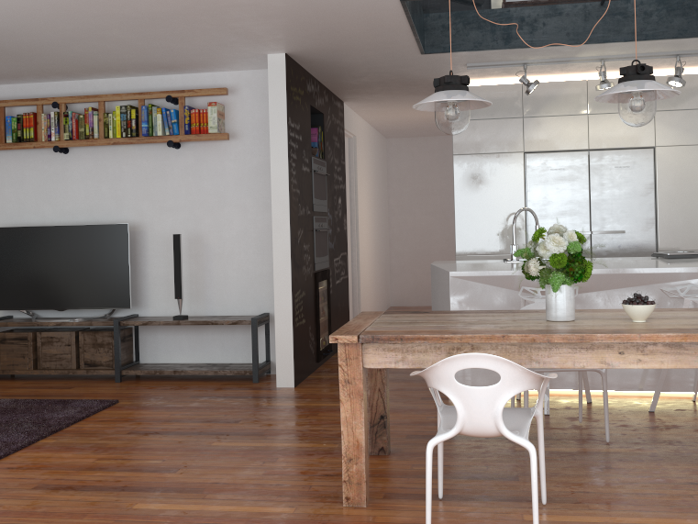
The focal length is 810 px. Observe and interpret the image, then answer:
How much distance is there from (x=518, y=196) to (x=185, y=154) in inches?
116

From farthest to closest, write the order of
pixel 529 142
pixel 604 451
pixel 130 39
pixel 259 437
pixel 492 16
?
pixel 529 142
pixel 492 16
pixel 130 39
pixel 259 437
pixel 604 451

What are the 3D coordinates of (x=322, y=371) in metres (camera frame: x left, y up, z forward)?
(0.22, -0.91, 6.81)

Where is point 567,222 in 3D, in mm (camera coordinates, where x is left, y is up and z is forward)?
(-1948, 353, 7230)

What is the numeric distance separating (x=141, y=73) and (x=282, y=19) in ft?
6.82

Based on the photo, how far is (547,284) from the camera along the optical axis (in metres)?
3.69

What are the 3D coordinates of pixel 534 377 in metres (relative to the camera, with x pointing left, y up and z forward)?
(-0.69, -0.43, 3.06)

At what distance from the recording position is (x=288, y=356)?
6.14 meters

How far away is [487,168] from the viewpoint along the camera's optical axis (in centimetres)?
731

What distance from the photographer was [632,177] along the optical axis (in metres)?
7.12

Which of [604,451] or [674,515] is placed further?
[604,451]

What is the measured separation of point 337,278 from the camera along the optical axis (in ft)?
25.9

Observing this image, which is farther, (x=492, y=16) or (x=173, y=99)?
(x=173, y=99)

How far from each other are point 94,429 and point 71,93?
10.6 ft

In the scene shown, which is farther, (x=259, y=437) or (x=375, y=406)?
(x=259, y=437)

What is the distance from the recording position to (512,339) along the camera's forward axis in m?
3.31

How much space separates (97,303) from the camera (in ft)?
22.2

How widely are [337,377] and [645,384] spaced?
92.0 inches

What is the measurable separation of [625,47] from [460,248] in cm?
225

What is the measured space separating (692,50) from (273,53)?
3.26 m

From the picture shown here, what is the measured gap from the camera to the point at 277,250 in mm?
6121

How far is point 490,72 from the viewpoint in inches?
275

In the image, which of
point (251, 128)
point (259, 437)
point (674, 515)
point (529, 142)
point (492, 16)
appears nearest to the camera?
point (674, 515)
